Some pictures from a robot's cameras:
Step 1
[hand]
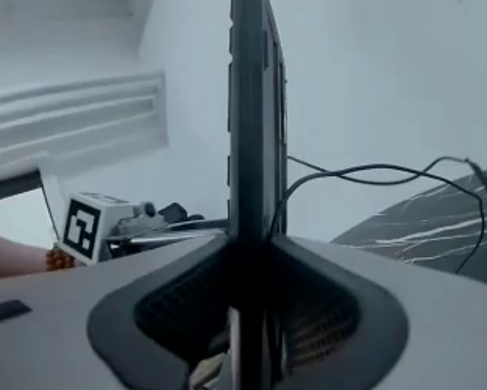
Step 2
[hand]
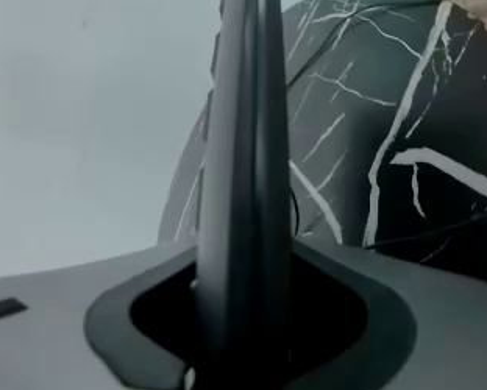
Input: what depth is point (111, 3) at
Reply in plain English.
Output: Point (111, 3) lies at roughly 0.48m from the camera.
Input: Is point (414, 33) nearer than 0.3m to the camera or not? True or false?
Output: True
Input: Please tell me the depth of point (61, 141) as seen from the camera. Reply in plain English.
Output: The distance between the camera and point (61, 141) comes out to 0.59m.
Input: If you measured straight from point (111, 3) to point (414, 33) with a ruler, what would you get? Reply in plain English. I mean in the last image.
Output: distance from point (111, 3) to point (414, 33) is roughly 0.76m
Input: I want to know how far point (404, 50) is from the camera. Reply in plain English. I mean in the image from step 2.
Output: Measured from the camera, point (404, 50) is 0.14m away.
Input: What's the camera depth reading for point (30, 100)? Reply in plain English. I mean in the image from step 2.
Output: The distance between the camera and point (30, 100) comes out to 0.51m.
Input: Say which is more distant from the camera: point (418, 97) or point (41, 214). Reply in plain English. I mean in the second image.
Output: Measured from the camera, the farther of point (418, 97) and point (41, 214) is point (41, 214).
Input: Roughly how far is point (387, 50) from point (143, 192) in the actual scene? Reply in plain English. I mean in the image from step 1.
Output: The direct distance between point (387, 50) and point (143, 192) works out to 1.86m.
